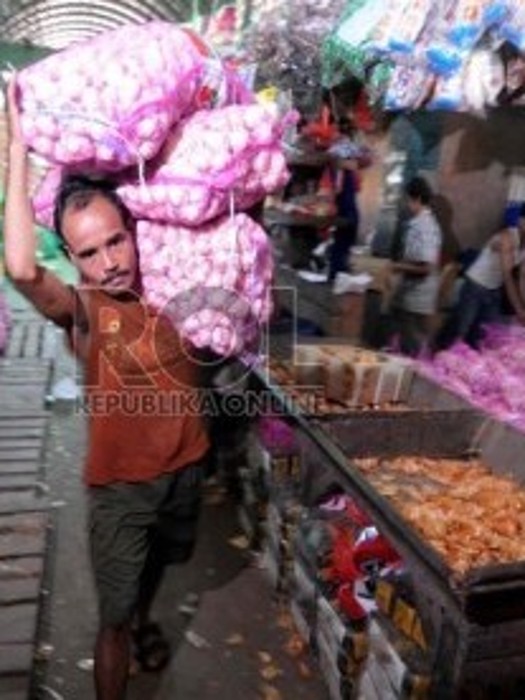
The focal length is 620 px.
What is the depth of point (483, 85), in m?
3.275
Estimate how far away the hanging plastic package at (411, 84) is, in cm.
371.2
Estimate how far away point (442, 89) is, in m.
3.346
